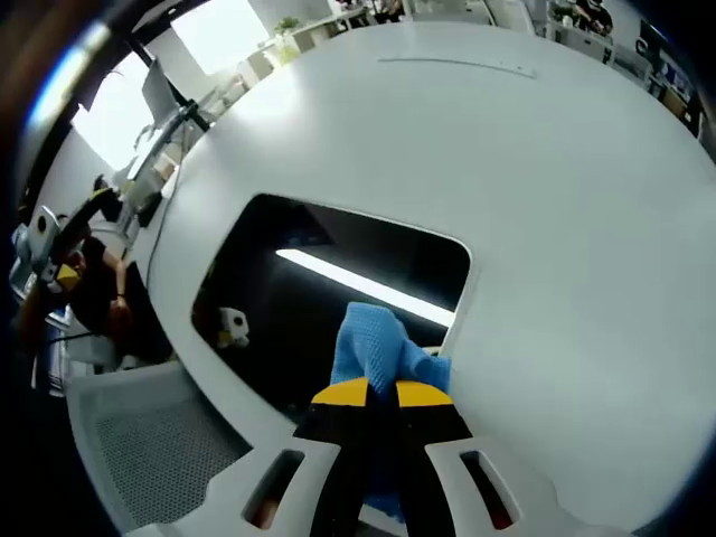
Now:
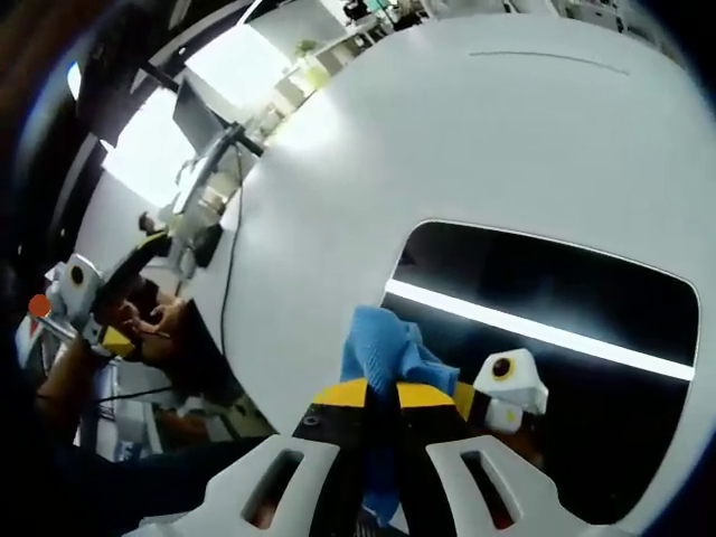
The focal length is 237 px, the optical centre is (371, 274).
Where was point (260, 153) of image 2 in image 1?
[206, 129]
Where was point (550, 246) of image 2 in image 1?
[318, 210]
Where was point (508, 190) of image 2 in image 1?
[315, 174]
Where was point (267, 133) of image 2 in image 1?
[230, 104]
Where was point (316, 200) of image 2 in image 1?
[219, 179]
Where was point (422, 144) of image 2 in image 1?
[288, 141]
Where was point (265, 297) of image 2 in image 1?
[177, 246]
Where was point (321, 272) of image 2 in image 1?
[207, 228]
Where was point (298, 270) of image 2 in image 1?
[196, 227]
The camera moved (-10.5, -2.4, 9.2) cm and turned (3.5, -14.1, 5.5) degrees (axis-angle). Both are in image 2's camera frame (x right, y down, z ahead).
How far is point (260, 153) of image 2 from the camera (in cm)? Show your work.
Match in image 1: (206, 129)
Lens distortion: too large to triangulate
Depth by eye: about 70.7 cm
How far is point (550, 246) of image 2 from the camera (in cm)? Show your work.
Match in image 1: (318, 210)
Lens distortion: too large to triangulate
Depth by eye: about 10.8 cm
